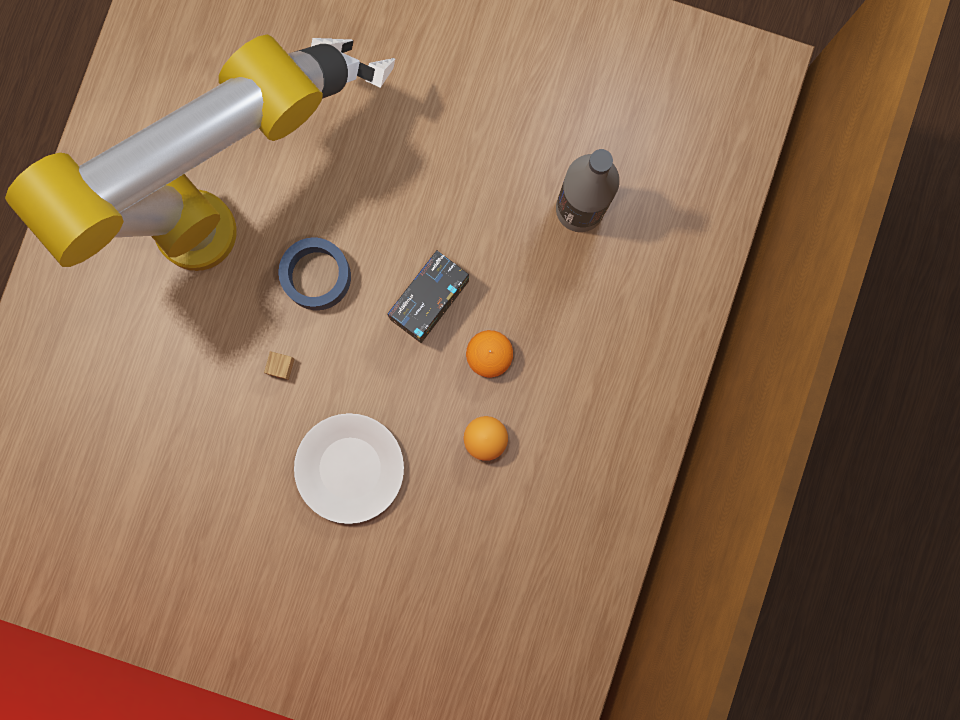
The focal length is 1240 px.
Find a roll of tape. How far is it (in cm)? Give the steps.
Pixel: (301, 252)
Edges: (279, 274), (350, 274)
Span in the image = 350 - 279 = 71 px
True span ≈ 10.6 cm
Distance from the camera = focal length × true span / span in the image = 1240 × 10.6 / 71 = 185.1 cm
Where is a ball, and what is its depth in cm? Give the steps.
Pixel: (485, 438)
Edges: (486, 416), (486, 460)
Span in the image = 460 - 416 = 44 px
True span ≈ 6.5 cm
Distance from the camera = focal length × true span / span in the image = 1240 × 6.5 / 44 = 183.2 cm
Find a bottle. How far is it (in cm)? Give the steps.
Pixel: (587, 191)
Edges: (564, 178), (611, 201)
Span in the image = √((611 - 564)² + (201 - 178)²) = 52 px
True span ≈ 7.2 cm
Distance from the camera = focal length × true span / span in the image = 1240 × 7.2 / 52 = 171.7 cm
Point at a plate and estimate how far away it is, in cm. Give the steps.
Pixel: (348, 468)
Edges: (310, 507), (387, 430)
Span in the image = √((387 - 310)² + (507 - 430)²) = 109 px
True span ≈ 16.2 cm
Distance from the camera = focal length × true span / span in the image = 1240 × 16.2 / 109 = 184.3 cm
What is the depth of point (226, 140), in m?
1.558
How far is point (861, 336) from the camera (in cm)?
265.1
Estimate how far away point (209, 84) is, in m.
1.931
